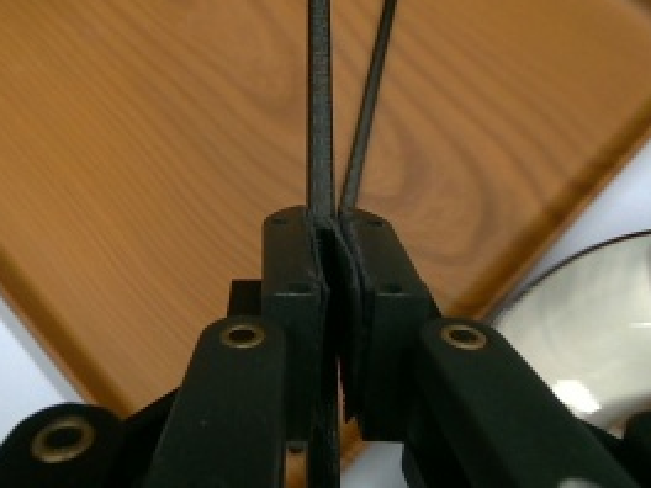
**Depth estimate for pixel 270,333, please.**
~7.3 cm

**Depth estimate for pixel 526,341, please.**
~16.9 cm

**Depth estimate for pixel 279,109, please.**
~20.0 cm

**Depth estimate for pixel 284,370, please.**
~6.6 cm

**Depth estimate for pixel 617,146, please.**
~20.8 cm

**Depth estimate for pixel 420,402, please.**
~7.7 cm

